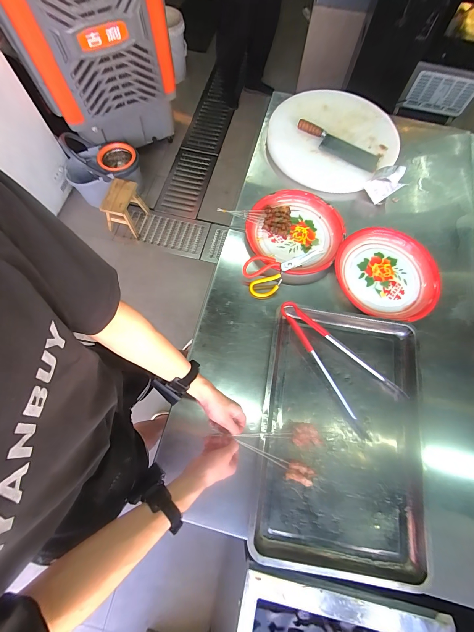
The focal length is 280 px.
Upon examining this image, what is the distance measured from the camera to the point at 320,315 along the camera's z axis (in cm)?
77.2

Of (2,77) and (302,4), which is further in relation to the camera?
(302,4)

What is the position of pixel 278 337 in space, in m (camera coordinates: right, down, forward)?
(0.111, 0.058, 0.748)

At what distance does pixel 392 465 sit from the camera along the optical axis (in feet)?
2.214

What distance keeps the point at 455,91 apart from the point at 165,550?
10.452ft

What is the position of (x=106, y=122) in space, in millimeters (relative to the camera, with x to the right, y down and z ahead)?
(-746, -1104, 1581)

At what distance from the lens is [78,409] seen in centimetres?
34.5

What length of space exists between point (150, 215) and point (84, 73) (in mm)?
717

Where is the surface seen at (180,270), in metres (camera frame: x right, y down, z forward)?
(-0.355, -0.285, 1.744)

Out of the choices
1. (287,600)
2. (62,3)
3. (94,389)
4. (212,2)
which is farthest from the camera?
(212,2)

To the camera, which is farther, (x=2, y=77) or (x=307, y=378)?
(x=2, y=77)

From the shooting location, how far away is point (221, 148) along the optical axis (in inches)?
80.26

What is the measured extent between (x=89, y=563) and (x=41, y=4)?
1.816m

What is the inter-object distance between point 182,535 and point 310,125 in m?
1.773

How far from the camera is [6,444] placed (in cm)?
23.2

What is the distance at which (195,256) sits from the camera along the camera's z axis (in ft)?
5.747

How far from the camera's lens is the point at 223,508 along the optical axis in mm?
631

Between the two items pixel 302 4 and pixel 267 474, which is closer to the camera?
pixel 267 474

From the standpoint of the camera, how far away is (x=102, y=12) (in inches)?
46.26

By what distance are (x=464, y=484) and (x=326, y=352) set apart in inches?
17.29

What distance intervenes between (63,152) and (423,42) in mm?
1992

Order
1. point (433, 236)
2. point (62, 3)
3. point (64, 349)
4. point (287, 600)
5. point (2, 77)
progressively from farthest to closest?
point (2, 77)
point (62, 3)
point (433, 236)
point (287, 600)
point (64, 349)

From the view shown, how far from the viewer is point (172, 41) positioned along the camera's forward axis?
200.1 centimetres
